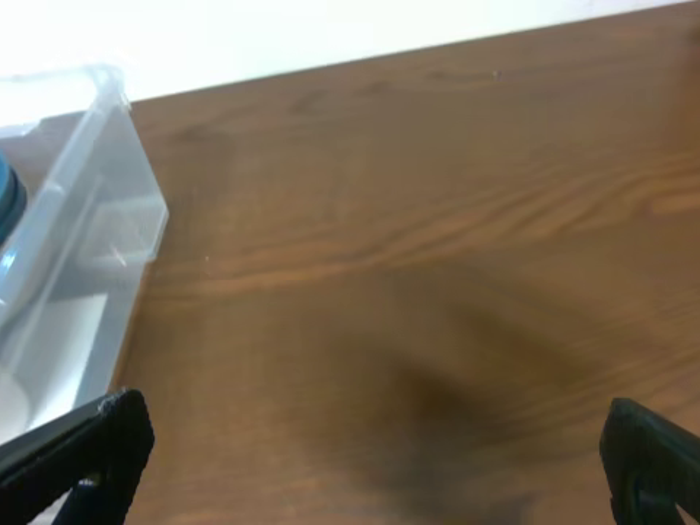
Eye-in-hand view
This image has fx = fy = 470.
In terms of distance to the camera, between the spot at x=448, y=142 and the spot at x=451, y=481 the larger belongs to the spot at x=448, y=142.
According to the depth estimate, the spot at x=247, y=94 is 58.2cm from the camera.
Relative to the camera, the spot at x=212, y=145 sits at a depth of 52.1cm.
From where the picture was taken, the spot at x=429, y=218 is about 40.5cm away.
